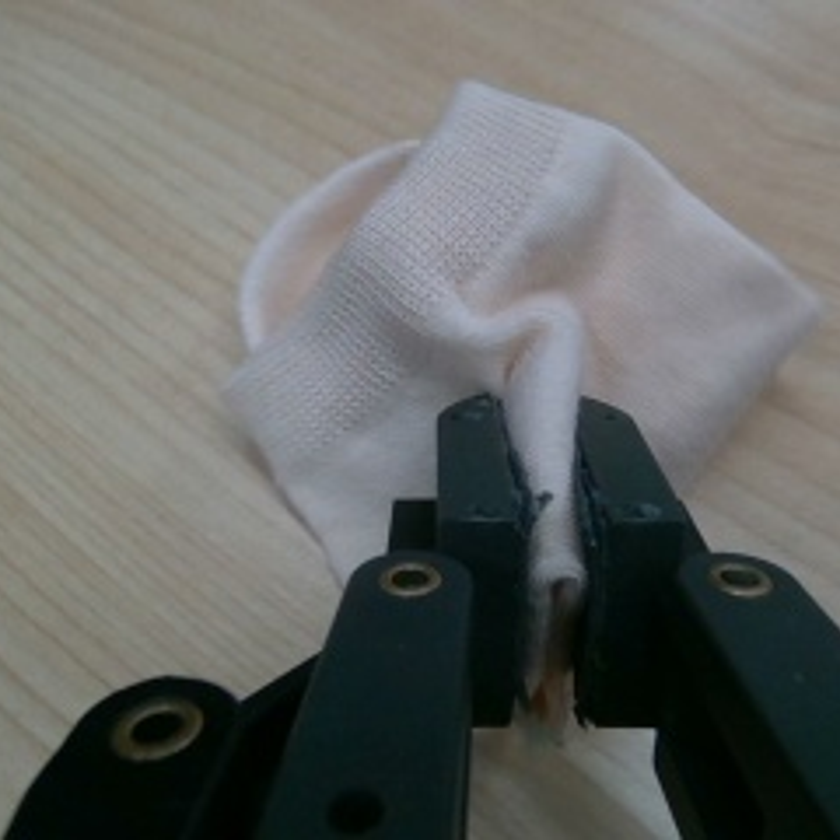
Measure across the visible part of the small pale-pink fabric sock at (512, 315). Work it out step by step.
Real size ≈ 7.1 cm
Edges: (333, 561), (637, 146)
Size in pixels = √((637 − 333)² + (561 − 146)²) = 514 px
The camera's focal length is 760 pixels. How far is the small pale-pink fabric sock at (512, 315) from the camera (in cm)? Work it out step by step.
Distance = focal length × real size / size in pixels = 760 × 7.1 / 514 = 10.5 cm
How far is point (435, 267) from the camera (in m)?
0.096
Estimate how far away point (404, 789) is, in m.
0.049
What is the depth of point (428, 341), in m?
0.096
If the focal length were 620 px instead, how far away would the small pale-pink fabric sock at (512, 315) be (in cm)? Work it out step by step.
Distance = focal length × real size / size in pixels = 620 × 7.1 / 514 = 8.6 cm
